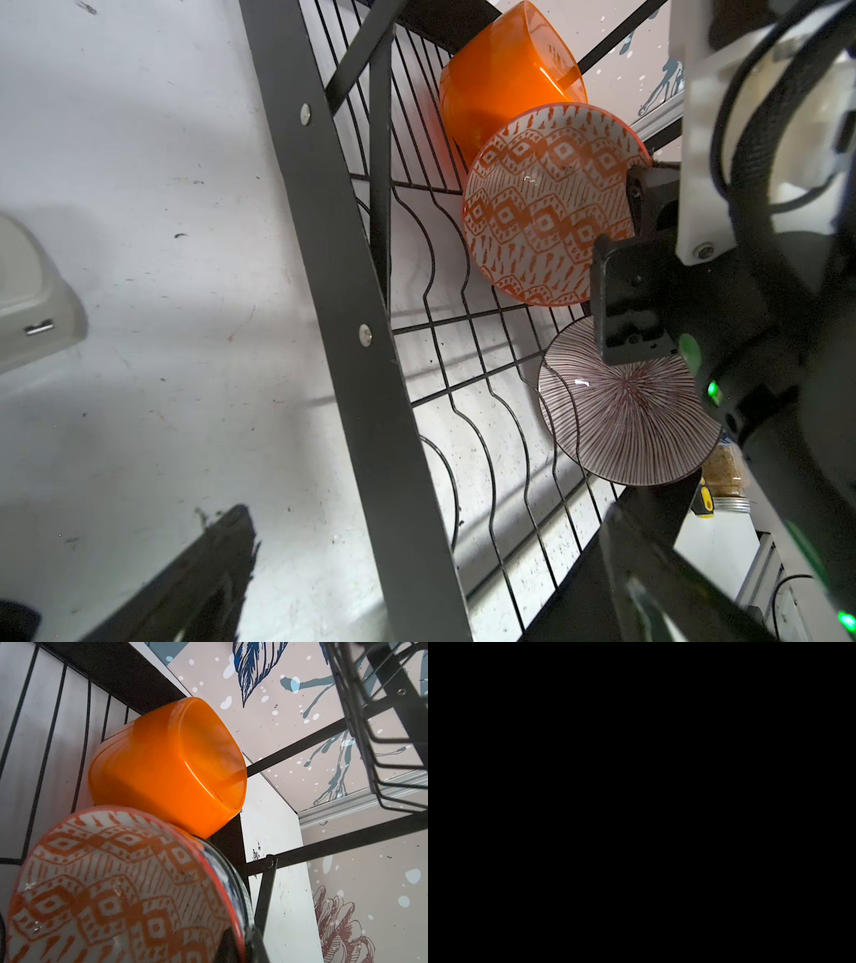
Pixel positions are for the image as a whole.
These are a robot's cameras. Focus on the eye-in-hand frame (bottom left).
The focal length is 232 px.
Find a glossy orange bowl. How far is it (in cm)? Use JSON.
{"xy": [170, 762], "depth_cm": 14.9}
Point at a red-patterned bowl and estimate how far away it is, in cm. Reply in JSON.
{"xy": [119, 912], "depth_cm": 13.7}
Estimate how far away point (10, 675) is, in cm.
15.6
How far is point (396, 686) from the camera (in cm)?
19.0
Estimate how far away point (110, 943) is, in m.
0.133
